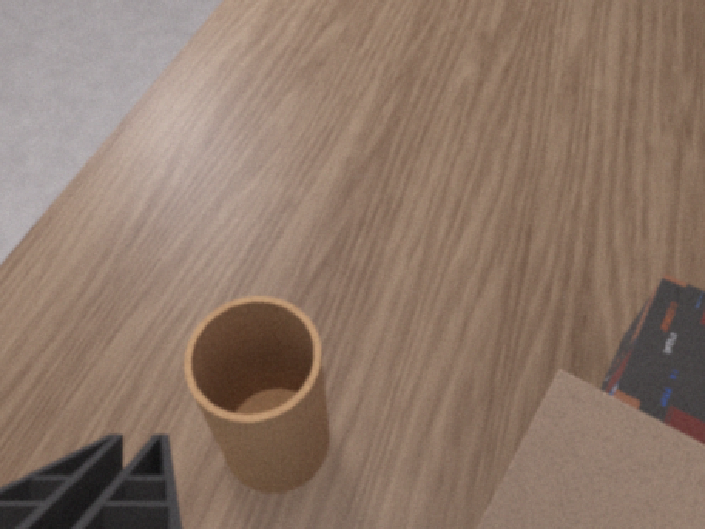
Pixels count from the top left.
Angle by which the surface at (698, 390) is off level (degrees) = 0
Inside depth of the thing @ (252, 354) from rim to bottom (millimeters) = 99
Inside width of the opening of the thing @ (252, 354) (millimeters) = 56
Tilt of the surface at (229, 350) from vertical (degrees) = 0
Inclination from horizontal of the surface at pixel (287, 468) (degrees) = 90
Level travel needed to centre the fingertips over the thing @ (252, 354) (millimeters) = 87
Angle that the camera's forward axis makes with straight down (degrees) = 35
